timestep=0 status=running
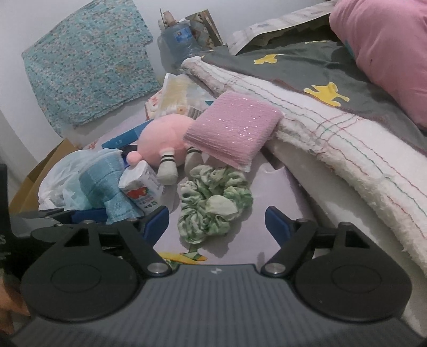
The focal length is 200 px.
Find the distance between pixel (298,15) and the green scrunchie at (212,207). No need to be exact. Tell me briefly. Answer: Roughly 76 centimeters.
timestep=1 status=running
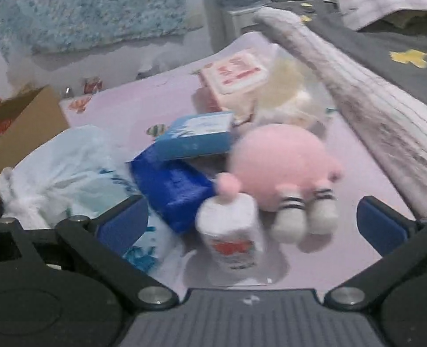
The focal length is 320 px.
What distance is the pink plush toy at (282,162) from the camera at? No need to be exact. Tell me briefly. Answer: That's 27 centimeters.
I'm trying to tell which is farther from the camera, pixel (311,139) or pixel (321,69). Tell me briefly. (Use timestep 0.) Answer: I'd go with pixel (321,69).
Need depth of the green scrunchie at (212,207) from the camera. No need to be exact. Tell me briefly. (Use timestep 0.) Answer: I'd say 17 centimeters.
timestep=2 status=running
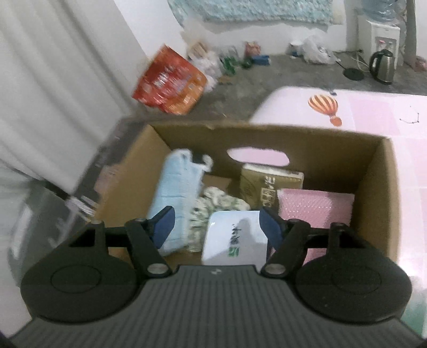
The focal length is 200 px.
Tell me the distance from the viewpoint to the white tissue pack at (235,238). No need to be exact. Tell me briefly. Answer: Looks like 19 centimeters.
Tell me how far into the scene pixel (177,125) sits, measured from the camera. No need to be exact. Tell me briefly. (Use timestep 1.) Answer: I'd say 35 centimeters.
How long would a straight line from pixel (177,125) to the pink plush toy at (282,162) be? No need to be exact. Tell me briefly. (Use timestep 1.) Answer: Straight line: 13 centimeters.
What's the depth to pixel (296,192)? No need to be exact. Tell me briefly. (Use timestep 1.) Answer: 26 centimeters, roughly.
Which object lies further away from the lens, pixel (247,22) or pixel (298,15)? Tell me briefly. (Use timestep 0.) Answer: Pixel (247,22) sits farther back.
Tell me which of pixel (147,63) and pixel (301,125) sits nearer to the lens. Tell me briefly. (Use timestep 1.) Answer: Pixel (301,125) is nearer.
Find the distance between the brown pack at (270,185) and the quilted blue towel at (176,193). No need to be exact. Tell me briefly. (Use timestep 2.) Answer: ~11 centimeters
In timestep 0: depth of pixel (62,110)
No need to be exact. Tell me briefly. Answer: Roughly 155 centimeters.
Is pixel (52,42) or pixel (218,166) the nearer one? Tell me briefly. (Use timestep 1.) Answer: The nearer one is pixel (218,166).
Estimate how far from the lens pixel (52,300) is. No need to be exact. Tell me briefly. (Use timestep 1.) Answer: Around 6 centimeters.
